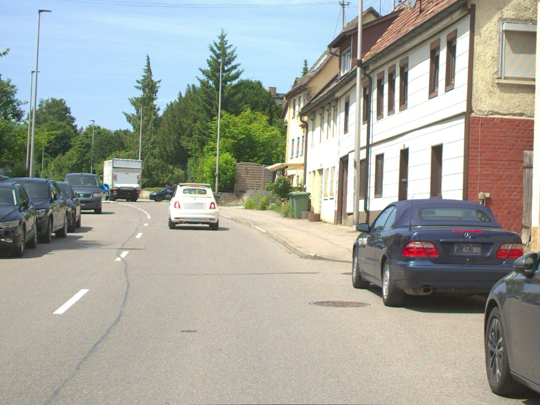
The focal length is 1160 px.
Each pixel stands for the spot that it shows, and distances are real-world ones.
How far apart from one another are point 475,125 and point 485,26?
210 cm

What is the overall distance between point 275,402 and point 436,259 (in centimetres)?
609

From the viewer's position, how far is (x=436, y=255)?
13.9 m

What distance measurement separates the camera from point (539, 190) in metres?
24.2

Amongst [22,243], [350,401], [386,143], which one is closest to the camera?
[350,401]

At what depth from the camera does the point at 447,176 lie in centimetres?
2711

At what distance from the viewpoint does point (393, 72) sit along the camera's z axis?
108 feet

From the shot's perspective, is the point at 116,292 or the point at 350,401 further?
the point at 116,292

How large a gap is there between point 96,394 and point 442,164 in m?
19.7

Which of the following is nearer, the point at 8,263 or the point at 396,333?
the point at 396,333

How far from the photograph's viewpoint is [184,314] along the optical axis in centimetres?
1341

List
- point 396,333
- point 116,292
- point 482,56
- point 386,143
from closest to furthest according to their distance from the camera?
point 396,333, point 116,292, point 482,56, point 386,143

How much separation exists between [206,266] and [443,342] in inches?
400

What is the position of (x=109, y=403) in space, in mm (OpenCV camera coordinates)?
(-1118, 1389, 8067)

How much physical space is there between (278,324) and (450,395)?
14.2ft

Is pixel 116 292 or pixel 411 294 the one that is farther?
pixel 116 292

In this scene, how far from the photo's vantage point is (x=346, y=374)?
30.9 feet

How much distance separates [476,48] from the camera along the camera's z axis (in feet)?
80.9

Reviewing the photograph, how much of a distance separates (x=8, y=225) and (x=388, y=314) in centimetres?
1052

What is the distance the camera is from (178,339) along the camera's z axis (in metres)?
11.4

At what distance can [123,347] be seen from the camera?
10.7 m

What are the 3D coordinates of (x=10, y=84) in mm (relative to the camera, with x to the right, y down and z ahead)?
(-8998, -4071, 40183)

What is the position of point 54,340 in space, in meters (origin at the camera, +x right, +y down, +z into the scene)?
(-2.09, 1.32, 11.23)
